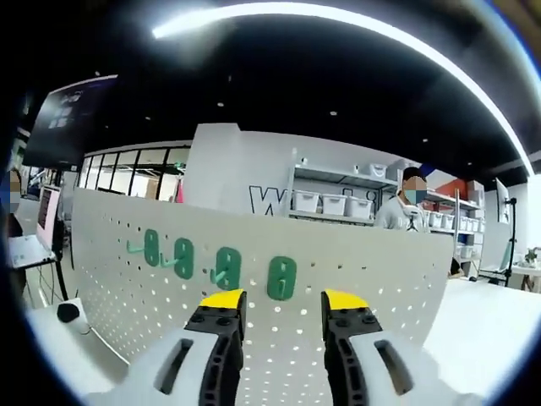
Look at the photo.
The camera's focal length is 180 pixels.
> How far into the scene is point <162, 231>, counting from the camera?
6.5 inches.
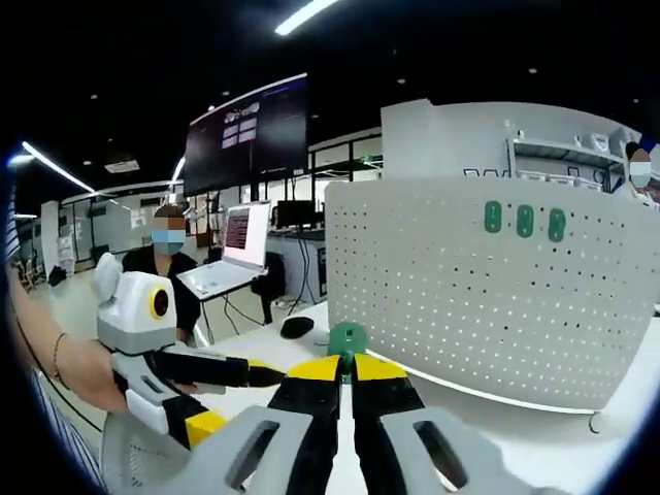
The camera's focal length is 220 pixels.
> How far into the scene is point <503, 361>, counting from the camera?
10.0 inches.
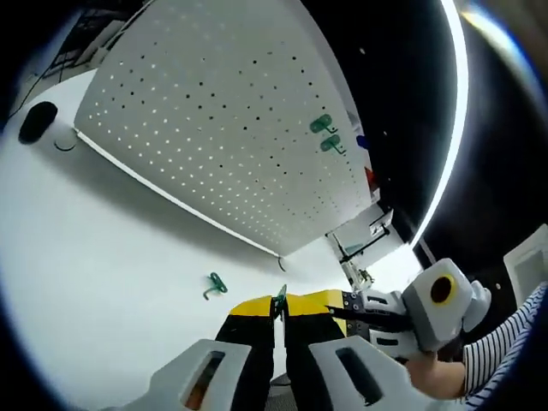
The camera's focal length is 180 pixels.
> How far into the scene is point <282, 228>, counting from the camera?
19.8 inches.
